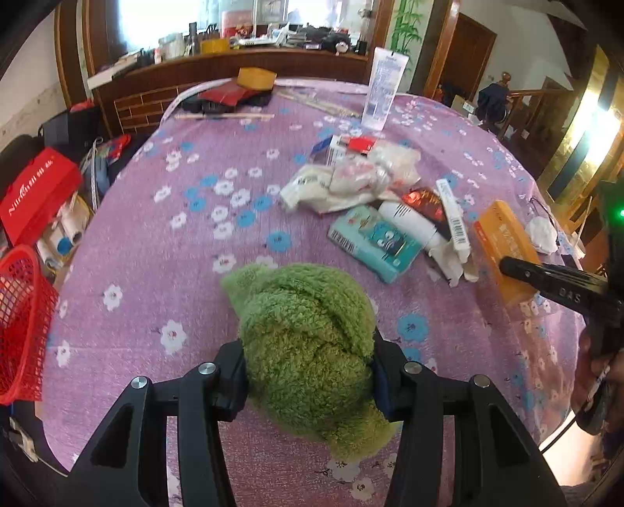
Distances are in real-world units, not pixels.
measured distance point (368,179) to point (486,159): 46.9 centimetres
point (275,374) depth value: 7.7 centimetres
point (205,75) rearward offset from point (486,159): 18.0 centimetres
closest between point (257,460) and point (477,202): point (257,460)
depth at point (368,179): 19.8 centimetres
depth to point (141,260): 19.0 centimetres
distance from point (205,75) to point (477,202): 90.6 centimetres
